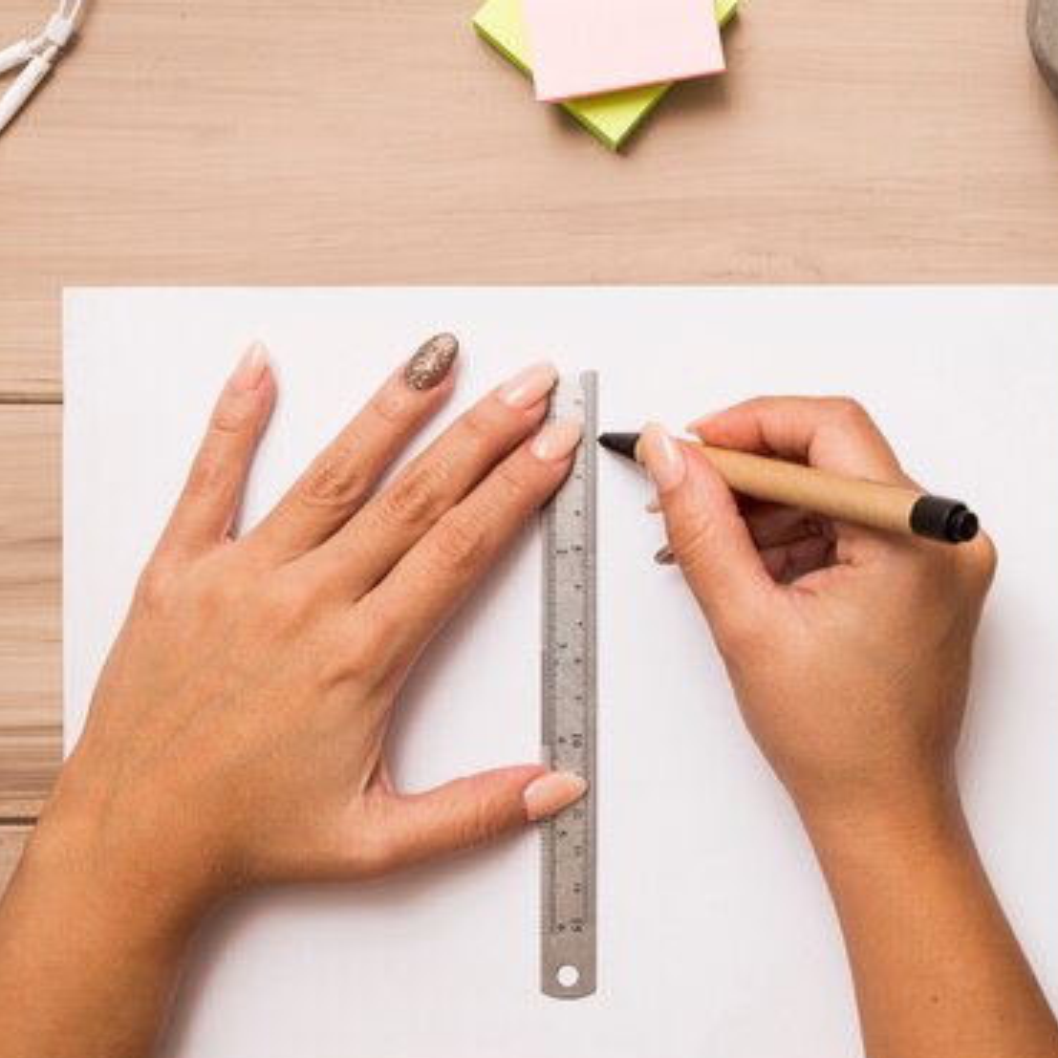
Q1. The metal ruler at (572,706) length?
A1. 0.170 meters

Q2. To pick up the metal ruler at (572,706), how wide is it across?
A2. 0.014 meters

Q3. How wide must the gripper open to fit around the wooden pen at (827,491)?
A3. 0.010 meters

